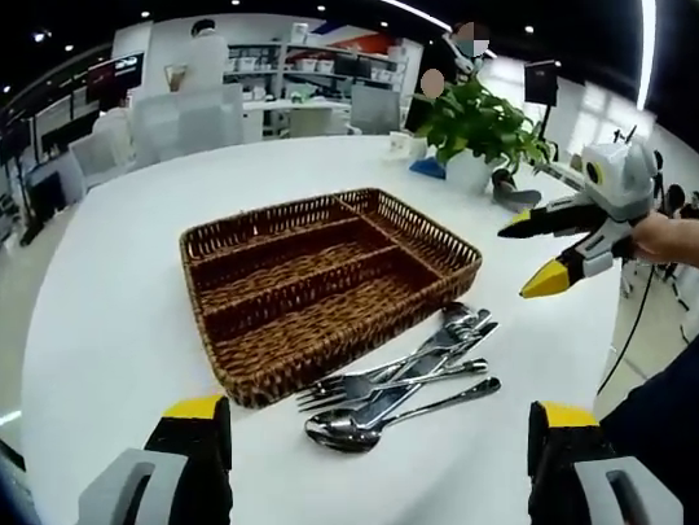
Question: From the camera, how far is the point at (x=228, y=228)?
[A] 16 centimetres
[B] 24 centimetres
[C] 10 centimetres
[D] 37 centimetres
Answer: D

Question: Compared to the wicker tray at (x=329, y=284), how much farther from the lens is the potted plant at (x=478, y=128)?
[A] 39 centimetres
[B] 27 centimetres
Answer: B

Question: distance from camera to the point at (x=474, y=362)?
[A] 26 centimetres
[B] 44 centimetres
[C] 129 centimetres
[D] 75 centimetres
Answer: A

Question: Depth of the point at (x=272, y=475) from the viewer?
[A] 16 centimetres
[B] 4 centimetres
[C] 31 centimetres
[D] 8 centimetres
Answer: A

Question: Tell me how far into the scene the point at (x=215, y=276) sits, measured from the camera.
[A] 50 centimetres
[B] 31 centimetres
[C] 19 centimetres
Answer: B

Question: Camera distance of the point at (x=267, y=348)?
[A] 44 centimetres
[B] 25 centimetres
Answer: B

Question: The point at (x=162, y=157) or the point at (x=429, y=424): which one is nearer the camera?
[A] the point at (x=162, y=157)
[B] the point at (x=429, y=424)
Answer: B

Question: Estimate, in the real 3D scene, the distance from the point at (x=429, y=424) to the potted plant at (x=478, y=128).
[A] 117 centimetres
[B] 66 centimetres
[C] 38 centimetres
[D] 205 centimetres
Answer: B

